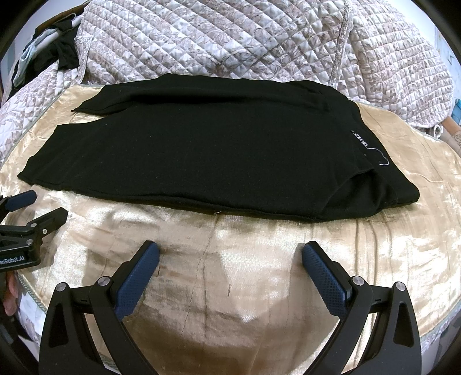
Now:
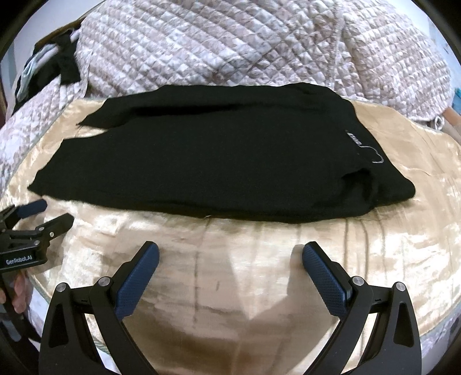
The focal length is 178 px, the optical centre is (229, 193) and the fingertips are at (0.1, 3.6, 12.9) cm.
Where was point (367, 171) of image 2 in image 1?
[374, 172]
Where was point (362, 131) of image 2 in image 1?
[366, 133]
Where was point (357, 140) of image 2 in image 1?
[363, 141]
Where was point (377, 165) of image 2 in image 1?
[384, 167]
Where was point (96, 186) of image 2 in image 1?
[91, 176]
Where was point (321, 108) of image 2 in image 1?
[325, 107]
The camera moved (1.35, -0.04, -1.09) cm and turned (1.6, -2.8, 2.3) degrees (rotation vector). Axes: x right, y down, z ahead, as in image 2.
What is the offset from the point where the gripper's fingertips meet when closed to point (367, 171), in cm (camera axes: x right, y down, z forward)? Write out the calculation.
Same point in image 1: (374, 172)
Lens distortion: too large to triangulate
Depth by eye ≈ 14.5 cm
Right of the camera ≈ 14.6 cm
Down from the camera ≈ -2.4 cm
Offset = (right, down, depth) − fingertips = (14.6, -2.4, 14.5) − (0.1, 3.6, 12.9) = (14.5, -6.0, 1.6) cm
Would the fingertips close on that exact spot? no
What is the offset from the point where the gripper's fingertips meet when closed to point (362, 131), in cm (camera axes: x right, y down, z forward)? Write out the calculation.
Same point in image 1: (366, 133)
Lens distortion: too large to triangulate
Depth by eye ≈ 19.7 cm
Right of the camera ≈ 19.8 cm
Down from the camera ≈ -9.2 cm
Offset = (right, down, depth) − fingertips = (19.8, -9.2, 19.7) − (0.1, 3.6, 12.9) = (19.7, -12.8, 6.8) cm
Would the fingertips close on that exact spot? no
